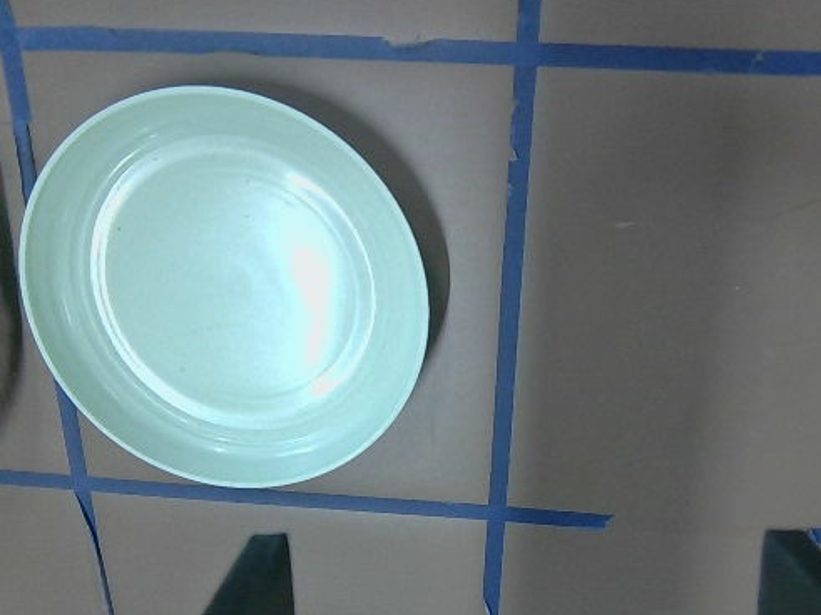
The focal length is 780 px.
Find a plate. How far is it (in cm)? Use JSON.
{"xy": [223, 278], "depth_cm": 38.9}
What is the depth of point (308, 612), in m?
0.471
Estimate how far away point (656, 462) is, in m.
0.413
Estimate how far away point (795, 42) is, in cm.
33.3
